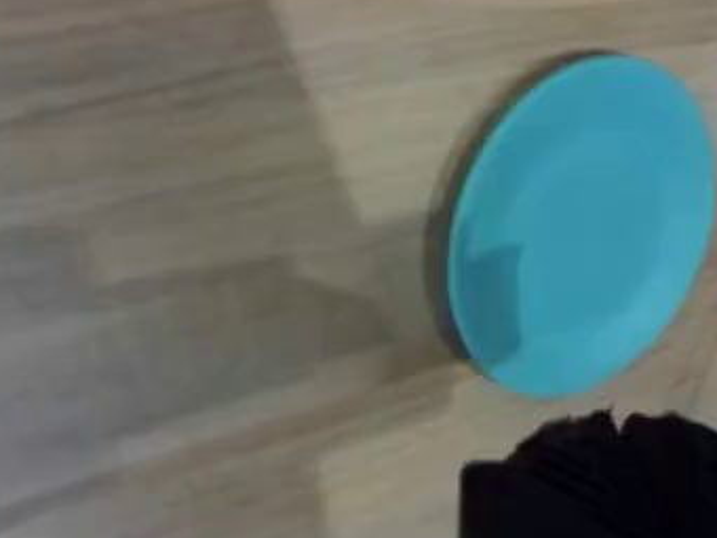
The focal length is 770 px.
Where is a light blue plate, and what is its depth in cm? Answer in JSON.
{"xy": [587, 195], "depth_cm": 25.6}
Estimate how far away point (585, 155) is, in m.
0.248
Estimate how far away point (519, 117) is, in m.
0.226
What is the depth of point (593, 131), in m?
0.245
